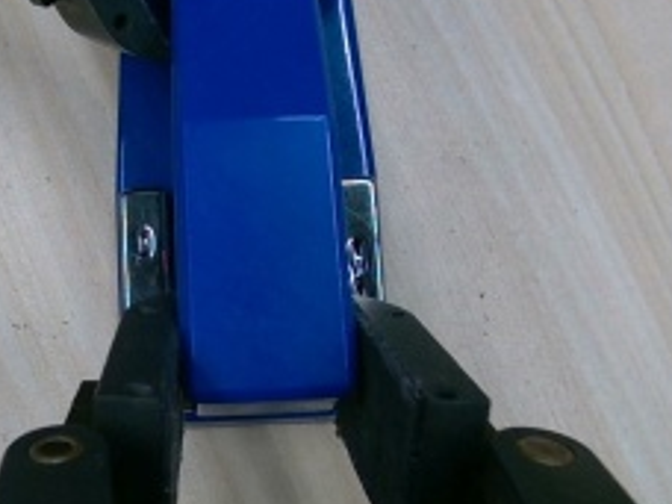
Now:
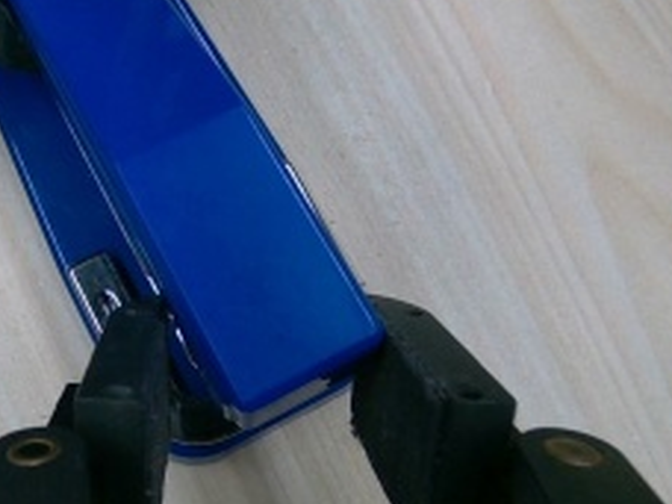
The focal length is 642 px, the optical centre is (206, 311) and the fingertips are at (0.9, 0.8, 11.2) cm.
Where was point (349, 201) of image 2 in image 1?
[469, 209]
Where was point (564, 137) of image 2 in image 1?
out of view
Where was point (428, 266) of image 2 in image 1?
[551, 279]
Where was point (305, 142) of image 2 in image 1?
[423, 146]
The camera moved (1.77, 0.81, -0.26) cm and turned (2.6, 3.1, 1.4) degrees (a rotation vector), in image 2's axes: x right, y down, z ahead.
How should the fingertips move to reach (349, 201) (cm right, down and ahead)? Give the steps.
In image 1: (469, 209)
Lens distortion: small
Corrected for the turn = (469, 209) rotated by (-2.6, -3.1, -1.4) degrees = (426, 235)
Disparity in x = 426 − 349 = 77 px
Pixels from centre = 426 − 206 = 220 px
Depth = (focal length × move right − pixels from centre × move ahead) / disparity = (642 × 1.77 − 220 × (-0.26)) / 77 = (1136.34 − (-57.2)) / 77 = 1193.54 / 77 = 15.5 cm
Right of the camera = (x − centre x) × depth / focal length = (349 − 206) × 15.5 / 642 = 3.5 cm
Down from the camera = (y − centre y) × depth / focal length = (201 − 311) × 15.5 / 642 = -2.7 cm
From the fingertips = (right, down, depth) − fingertips = (3.5, -2.7, 15.5) − (0.9, 0.8, 11.2) = (2.6, -3.5, 4.3) cm
Would closing now pinch that exact spot? no
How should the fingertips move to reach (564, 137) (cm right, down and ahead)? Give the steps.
In image 1: out of view, so can't triangulate
Depth by eye ≈ 15.6 cm
Right of the camera = (x − centre x) × depth / focal length = (564 − 206) × 15.6 / 642 = 8.7 cm
Down from the camera = (y − centre y) × depth / focal length = (137 − 311) × 15.6 / 642 = -4.2 cm
From the fingertips = (right, down, depth) − fingertips = (8.7, -4.2, 15.6) − (0.9, 0.8, 11.2) = (7.8, -5.0, 4.4) cm
Would closing now pinch that exact spot? no
